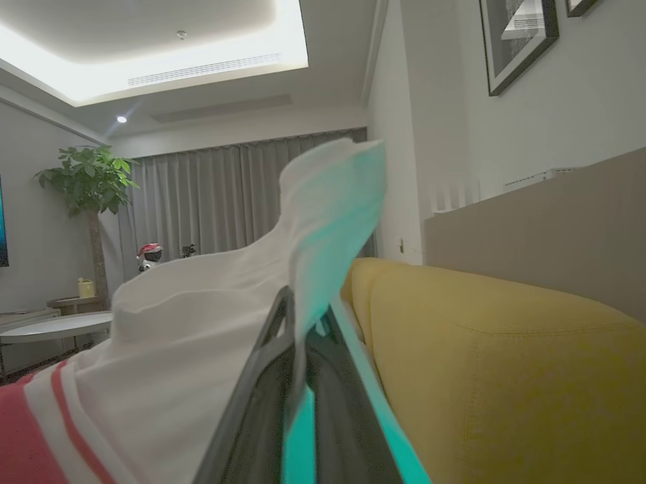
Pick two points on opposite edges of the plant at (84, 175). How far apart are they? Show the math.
Real size ≈ 63.1 cm
Endpoints: (83, 146), (87, 211)
Size in pixels = sqrt((87 - 83)^2 + (211 - 146)^2) = 65 px
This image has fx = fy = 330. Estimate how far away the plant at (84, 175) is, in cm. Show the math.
Depth = focal length * real size / size in pixels = 330 * 63.1 / 65 = 320.4 cm
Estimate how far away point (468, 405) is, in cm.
44.4
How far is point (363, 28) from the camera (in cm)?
247.9
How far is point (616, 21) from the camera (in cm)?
74.7
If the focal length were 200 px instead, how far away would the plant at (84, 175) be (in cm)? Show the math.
Depth = focal length * real size / size in pixels = 200 * 63.1 / 65 = 194.2 cm
